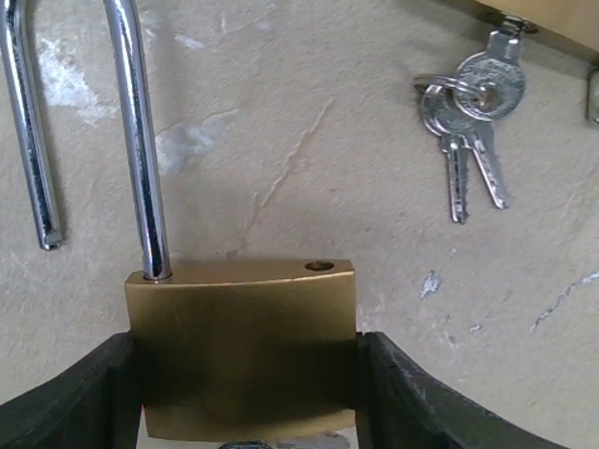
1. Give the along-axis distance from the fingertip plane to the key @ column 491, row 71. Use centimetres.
Projected onto the approach axis, the distance from the fingertips to the key @ column 491, row 71 comes to 5.1 centimetres.
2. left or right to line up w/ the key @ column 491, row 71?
To bring the tool in line with the key @ column 491, row 71, nudge it right.
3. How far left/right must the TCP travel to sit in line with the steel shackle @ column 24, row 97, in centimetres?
The TCP must translate sideways to align with the steel shackle @ column 24, row 97, by 6.1 centimetres to the left.
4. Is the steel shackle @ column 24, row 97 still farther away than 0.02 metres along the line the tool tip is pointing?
yes
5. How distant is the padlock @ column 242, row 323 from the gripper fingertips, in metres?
From the end effector fingertips to the padlock @ column 242, row 323 it is 0.012 metres.
